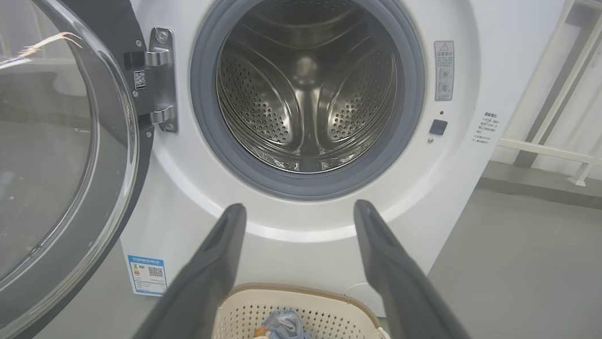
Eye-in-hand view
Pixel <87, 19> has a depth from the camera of 26.1 cm.
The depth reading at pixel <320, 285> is 55.9 cm.
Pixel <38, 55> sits 22.4 cm from the camera.
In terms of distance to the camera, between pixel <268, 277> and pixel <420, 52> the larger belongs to pixel <268, 277>.
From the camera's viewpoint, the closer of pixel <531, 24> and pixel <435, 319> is pixel <435, 319>.
